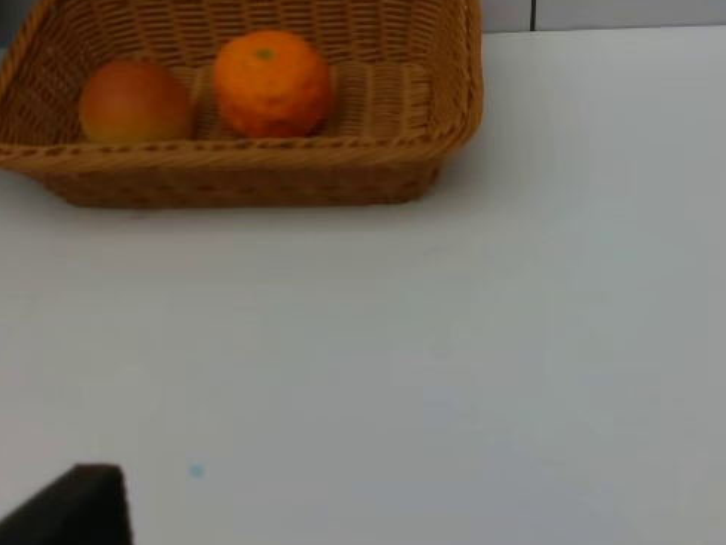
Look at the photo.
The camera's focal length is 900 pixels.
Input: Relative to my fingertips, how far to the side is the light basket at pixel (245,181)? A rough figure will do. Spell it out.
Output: left: ten centimetres
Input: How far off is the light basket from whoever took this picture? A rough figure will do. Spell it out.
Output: fifty-three centimetres
